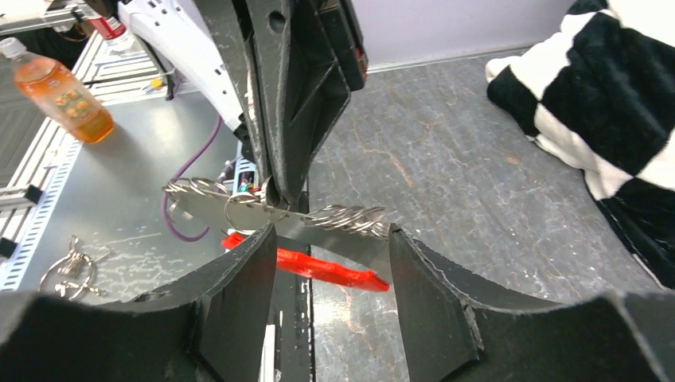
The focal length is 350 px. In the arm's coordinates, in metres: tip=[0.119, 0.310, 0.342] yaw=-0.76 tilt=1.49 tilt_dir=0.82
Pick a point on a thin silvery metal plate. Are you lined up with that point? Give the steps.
Thin silvery metal plate: at (361, 248)
Where the gripper would land, going straight down: (336, 247)
Error right in the image ≈ 0.013 m
Error up in the image ≈ 0.000 m
Image right, in the arm's axes = (cos(yaw), sin(yaw)) = (cos(-0.76), sin(-0.76)) = (0.725, -0.689)
Image up, in the arm's axes = (-sin(yaw), cos(yaw)) = (0.689, 0.725)
Move = error right * image right + error up * image up = 0.013 * (0.725, -0.689) + 0.000 * (0.689, 0.725) = (0.009, -0.009) m
New position = tip + move = (0.119, 0.310) + (0.009, -0.009) = (0.128, 0.301) m
Distance to move = sqrt(0.009^2 + (-0.009)^2) = 0.013 m
Lined up (within 0.02 m)? 0.013 < 0.02, so yes
